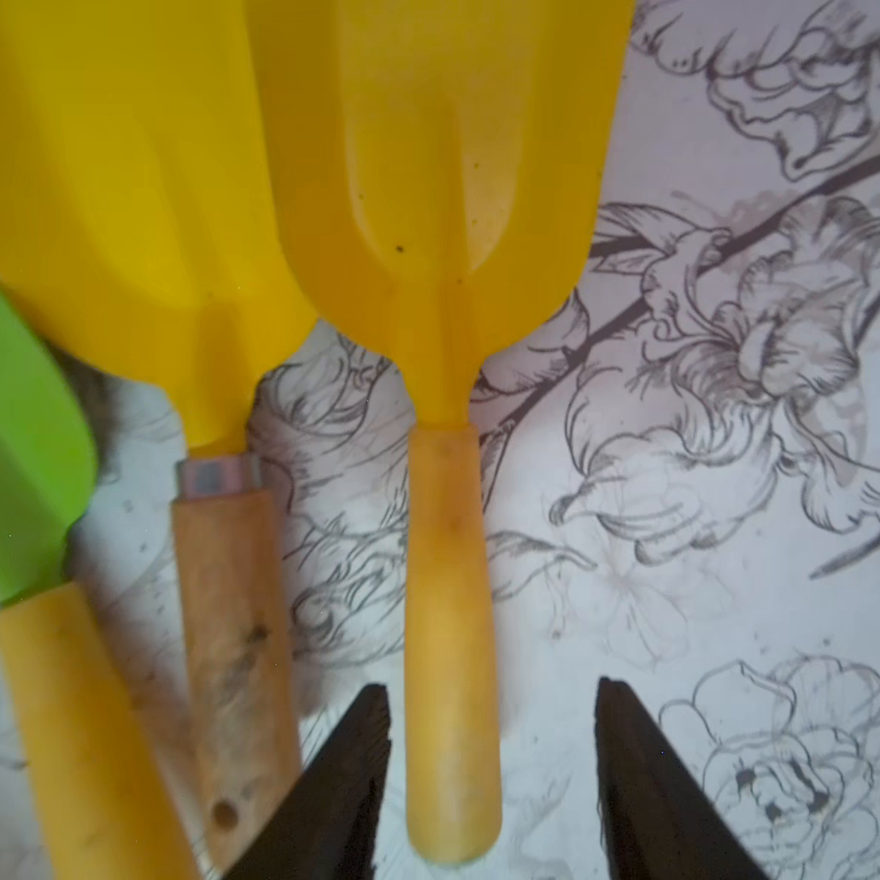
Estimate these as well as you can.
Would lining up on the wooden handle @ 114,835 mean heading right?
No.
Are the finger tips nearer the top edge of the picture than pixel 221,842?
Yes.
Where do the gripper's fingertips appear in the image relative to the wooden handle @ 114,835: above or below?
Above.
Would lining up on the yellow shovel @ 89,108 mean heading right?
No.
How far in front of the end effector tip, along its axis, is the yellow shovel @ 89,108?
0.053 m.
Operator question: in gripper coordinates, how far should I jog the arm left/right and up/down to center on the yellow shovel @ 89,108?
Left 0.083 m, then up 0.098 m.
